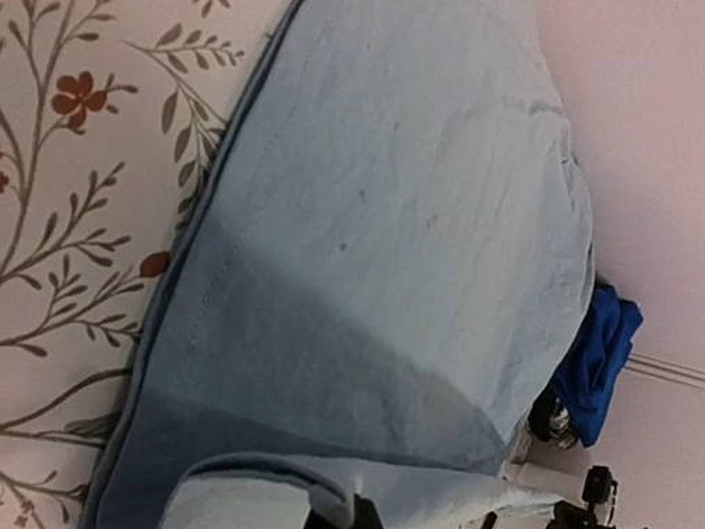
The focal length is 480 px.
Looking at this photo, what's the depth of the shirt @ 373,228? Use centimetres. approximately 20.3 centimetres
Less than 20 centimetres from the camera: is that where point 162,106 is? yes
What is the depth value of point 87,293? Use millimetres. approximately 103 millimetres
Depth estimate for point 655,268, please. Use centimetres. approximately 60.1 centimetres
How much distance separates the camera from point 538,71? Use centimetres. approximately 33.9 centimetres
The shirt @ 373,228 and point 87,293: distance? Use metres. approximately 0.126 metres
